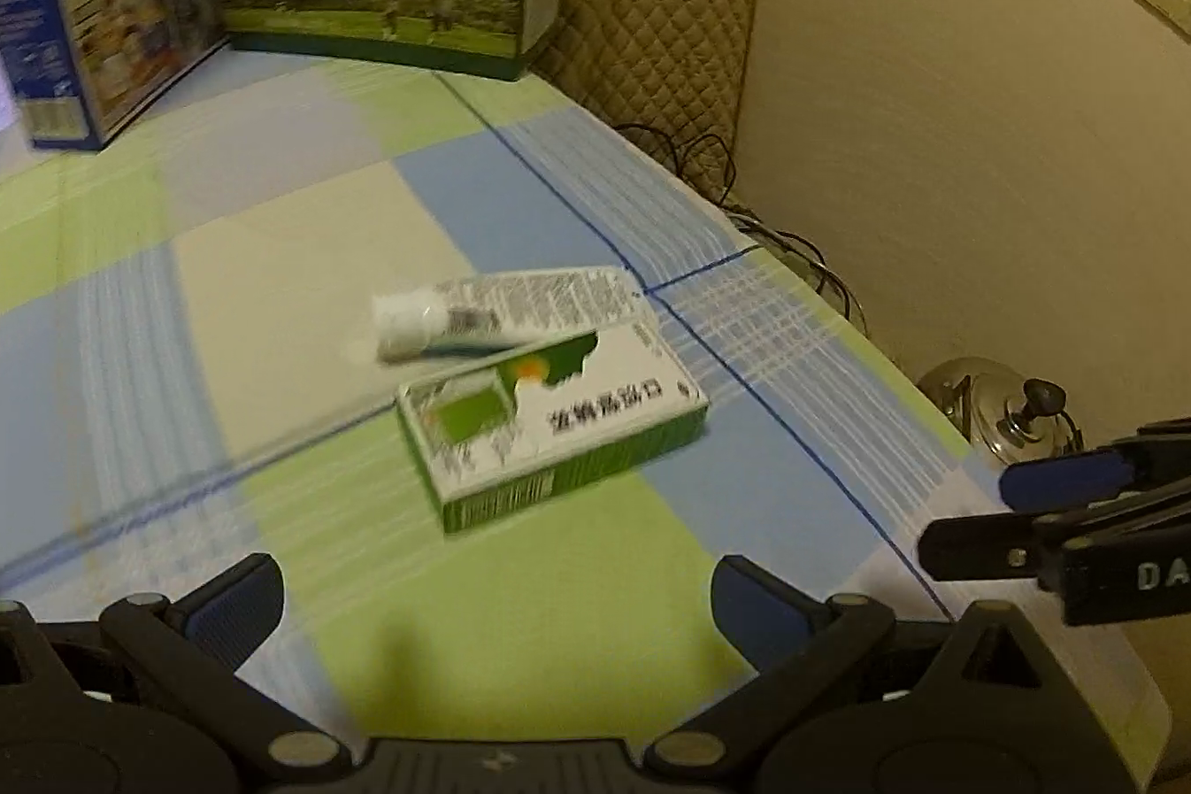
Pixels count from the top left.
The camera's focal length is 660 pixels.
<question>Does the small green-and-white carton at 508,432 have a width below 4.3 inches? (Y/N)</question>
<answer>Y.</answer>
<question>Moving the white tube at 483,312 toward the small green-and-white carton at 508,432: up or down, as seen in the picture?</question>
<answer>Down.</answer>
